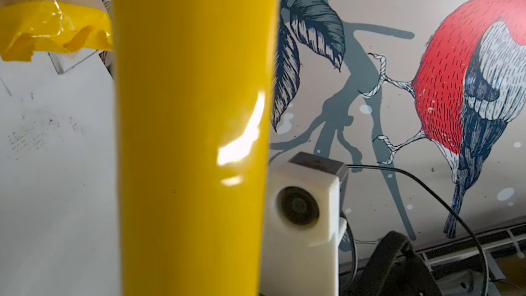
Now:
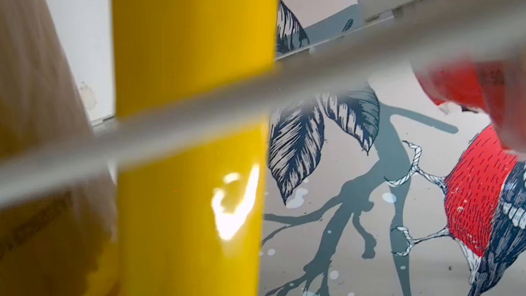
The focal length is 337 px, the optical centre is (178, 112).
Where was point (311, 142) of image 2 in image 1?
[289, 68]
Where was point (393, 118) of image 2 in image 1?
[356, 33]
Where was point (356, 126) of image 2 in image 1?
[325, 46]
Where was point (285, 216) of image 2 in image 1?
[277, 142]
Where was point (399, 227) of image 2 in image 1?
[380, 137]
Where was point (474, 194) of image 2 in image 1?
[440, 94]
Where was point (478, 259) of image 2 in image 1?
[456, 156]
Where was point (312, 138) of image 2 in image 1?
[290, 64]
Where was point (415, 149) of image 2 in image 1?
[380, 59]
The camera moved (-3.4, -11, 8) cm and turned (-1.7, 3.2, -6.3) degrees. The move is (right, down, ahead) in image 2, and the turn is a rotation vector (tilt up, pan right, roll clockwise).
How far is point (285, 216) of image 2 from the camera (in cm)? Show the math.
In image 1: (277, 142)
Lens distortion: small, but non-square pixels can throw off triangulation
Depth ~ 56.7 cm
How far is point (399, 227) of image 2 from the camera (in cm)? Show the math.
In image 1: (380, 137)
Lens distortion: small, but non-square pixels can throw off triangulation
Depth ~ 53.1 cm
